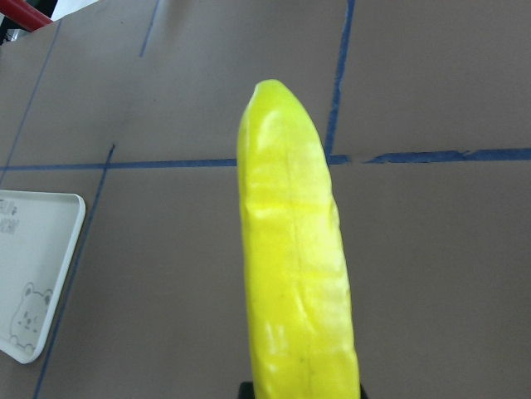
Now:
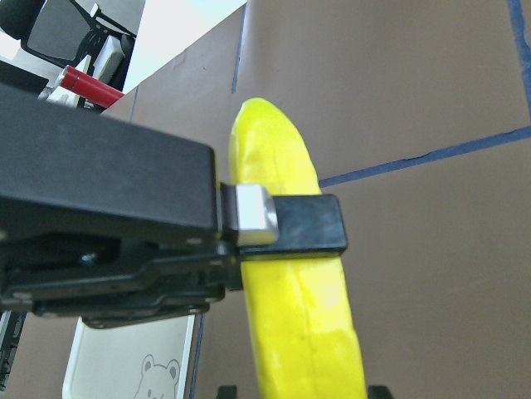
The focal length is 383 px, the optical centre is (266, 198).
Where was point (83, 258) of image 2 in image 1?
out of view
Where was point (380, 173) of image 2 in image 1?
[227, 165]
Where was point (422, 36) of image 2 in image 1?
[284, 56]
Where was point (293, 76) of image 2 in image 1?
[189, 58]
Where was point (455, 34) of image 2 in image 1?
[304, 63]
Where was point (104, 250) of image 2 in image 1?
out of view
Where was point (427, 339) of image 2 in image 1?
[223, 298]
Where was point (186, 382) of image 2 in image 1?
[56, 309]
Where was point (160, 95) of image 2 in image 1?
[80, 36]
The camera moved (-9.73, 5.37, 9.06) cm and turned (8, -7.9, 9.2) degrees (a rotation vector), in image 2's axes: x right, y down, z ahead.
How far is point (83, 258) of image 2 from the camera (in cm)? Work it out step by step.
Match in image 1: out of view, so can't triangulate
Depth by eye ~ 10.1 cm
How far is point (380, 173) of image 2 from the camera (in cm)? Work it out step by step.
Match in image 1: (227, 165)
Lens distortion: small
Corrected for the turn = (227, 165) rotated by (-8, 7.9, -9.2) degrees = (279, 221)
Parallax in x = 279 - 380 = -101 px
Pixels from centre = 279 - 266 = 13 px
Depth = (focal length * move right - pixels from centre * move ahead) / parallax = (383 * (-9.73) - 13 * 9.06) / (-101) = (-3726.59 - 117.78) / (-101) = -3844.37 / (-101) = 38.1 cm
